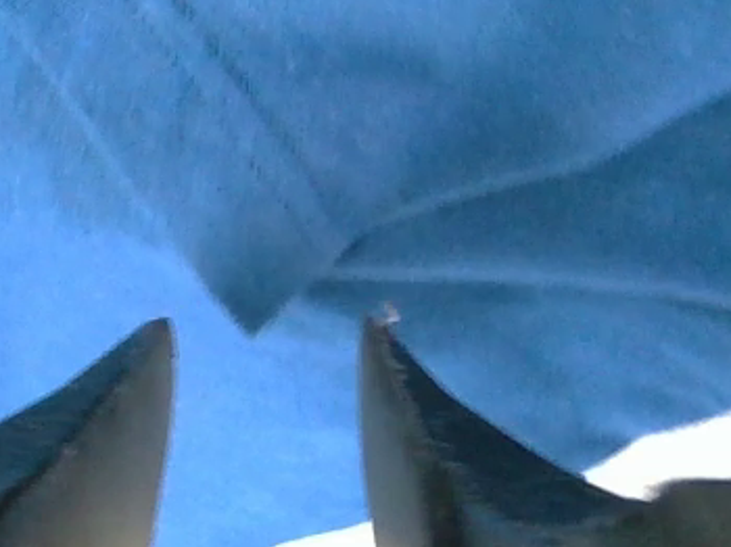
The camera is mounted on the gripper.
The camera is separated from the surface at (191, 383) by 20 cm.
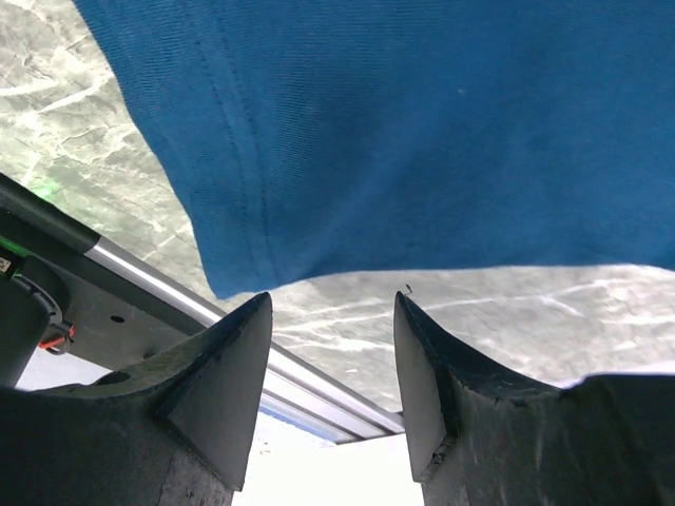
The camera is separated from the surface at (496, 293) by 18 cm.
